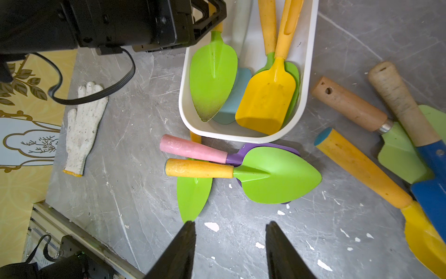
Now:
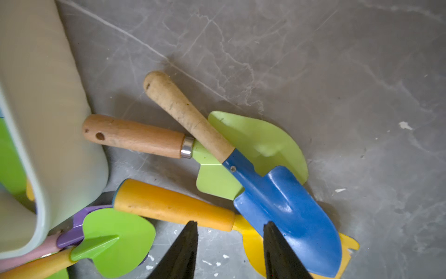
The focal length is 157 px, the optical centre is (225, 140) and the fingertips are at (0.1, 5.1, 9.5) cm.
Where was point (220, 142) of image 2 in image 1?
[430, 128]
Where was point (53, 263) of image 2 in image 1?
[222, 169]
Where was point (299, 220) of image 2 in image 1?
out of view
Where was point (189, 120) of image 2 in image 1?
[409, 102]
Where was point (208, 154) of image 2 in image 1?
[402, 136]
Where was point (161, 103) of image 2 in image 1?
[386, 83]
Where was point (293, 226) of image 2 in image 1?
out of view
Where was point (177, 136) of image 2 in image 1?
[383, 112]
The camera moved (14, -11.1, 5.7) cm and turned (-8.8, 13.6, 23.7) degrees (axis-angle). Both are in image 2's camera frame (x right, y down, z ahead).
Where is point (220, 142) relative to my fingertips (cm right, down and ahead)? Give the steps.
In image 1: (430, 128)
Lens distortion: small
Corrected for the turn = (430, 128) rotated by (8.8, -13.6, -23.7) degrees = (339, 47)
Shift in x = 339 − 220 = 119 px
Pixels from centre = 339 − 225 = 114 px
Depth = (focal length × move right − pixels from centre × move ahead) ÷ shift = (157 × 14 − 114 × 5.7) ÷ 119 = (2198 − 649.8) ÷ 119 = 1548.2 ÷ 119 = 13.0 cm
Right of the camera = (x − centre x) × depth ÷ focal length = (220 − 225) × 13.0 ÷ 157 = -0.4 cm
Down from the camera = (y − centre y) × depth ÷ focal length = (142 − 140) × 13.0 ÷ 157 = 0.2 cm
From the fingertips = (right, down, depth) − fingertips = (-0.4, 0.2, 13.0) − (0.1, 5.1, 9.5) = (-0.5, -4.9, 3.5) cm
Between the fingers? no
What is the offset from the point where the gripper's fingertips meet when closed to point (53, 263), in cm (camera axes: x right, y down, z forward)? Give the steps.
In image 1: (222, 169)
Lens distortion: small
Corrected for the turn = (222, 169) rotated by (8.8, -13.6, -23.7) degrees = (192, 152)
Shift in x = 192 − 53 = 139 px
Pixels from centre = 192 − 225 = -33 px
Depth = (focal length × move right − pixels from centre × move ahead) ÷ shift = (157 × 14 − (-33) × 5.7) ÷ 139 = (2198 − (-188.1)) ÷ 139 = 2386.1 ÷ 139 = 17.2 cm
Right of the camera ≈ -18.9 cm
Down from the camera ≈ 12.6 cm
From the fingertips = (right, down, depth) − fingertips = (-18.9, 12.6, 17.2) − (0.1, 5.1, 9.5) = (-19.0, 7.5, 7.7) cm
Between the fingers? no
